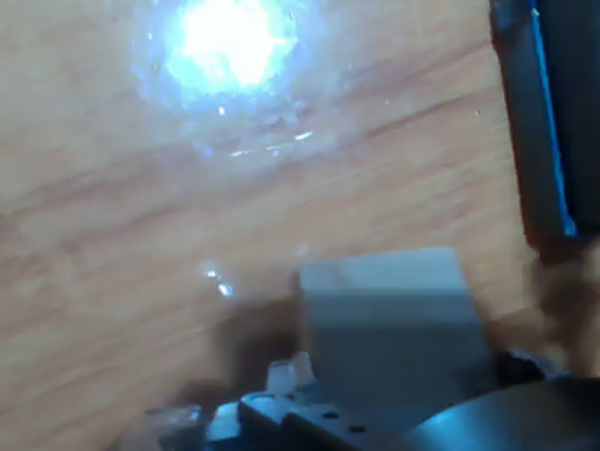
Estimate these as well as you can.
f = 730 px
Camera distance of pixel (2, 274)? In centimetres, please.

25.7 centimetres.

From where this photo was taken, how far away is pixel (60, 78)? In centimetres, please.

25.4 centimetres.

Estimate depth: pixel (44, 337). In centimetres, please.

26.0 centimetres.

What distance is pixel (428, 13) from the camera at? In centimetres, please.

26.2 centimetres.

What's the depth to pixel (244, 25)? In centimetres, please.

25.7 centimetres.

